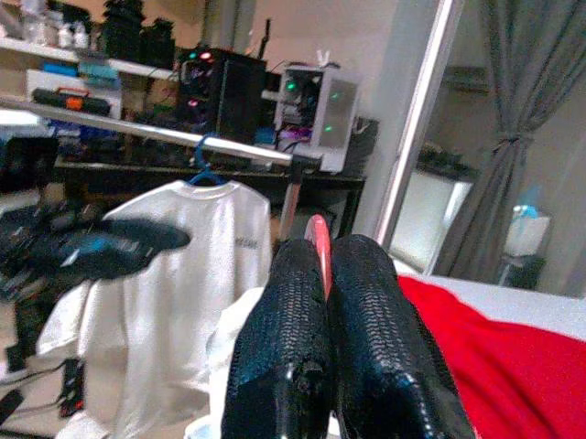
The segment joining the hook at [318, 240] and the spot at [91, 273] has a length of 179 millimetres.
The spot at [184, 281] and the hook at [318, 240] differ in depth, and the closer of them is the hook at [318, 240].
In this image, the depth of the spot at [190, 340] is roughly 770 millimetres.
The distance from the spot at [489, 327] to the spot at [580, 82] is 1163 millimetres.
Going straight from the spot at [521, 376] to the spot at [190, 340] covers 595 millimetres.
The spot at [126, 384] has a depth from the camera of 689 millimetres.
